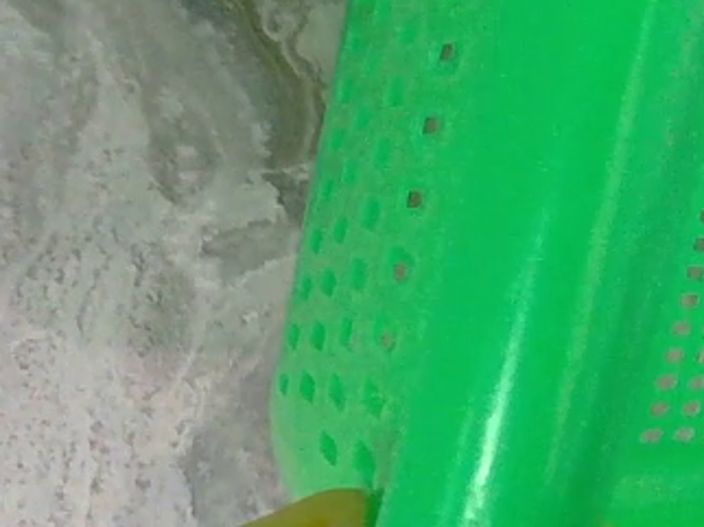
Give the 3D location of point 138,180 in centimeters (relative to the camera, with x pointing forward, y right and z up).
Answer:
(19.1, -4.6, 1.8)

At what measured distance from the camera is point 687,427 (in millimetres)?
212

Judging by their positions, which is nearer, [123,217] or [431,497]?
[431,497]

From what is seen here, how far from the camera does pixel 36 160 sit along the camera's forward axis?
0.594 feet

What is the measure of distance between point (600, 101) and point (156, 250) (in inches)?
6.22

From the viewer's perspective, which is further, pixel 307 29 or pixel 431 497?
pixel 307 29

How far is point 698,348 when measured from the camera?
20.8 centimetres

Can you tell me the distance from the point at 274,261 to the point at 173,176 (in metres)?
0.032

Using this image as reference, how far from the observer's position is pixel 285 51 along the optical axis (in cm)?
19.9

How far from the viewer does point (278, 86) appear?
0.200m

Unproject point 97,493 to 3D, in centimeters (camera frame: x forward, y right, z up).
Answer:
(20.4, -5.8, -5.2)

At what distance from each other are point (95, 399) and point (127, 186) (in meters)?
0.048

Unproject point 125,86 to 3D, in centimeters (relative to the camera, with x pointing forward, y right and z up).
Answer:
(18.5, -4.8, 3.8)

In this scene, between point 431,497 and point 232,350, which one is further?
point 232,350

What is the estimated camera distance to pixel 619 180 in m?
0.051

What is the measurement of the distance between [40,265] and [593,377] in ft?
0.514

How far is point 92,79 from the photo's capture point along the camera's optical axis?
0.182 metres

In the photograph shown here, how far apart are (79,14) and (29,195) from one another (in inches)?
1.53

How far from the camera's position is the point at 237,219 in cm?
20.4

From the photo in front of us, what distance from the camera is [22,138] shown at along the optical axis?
17.9 centimetres
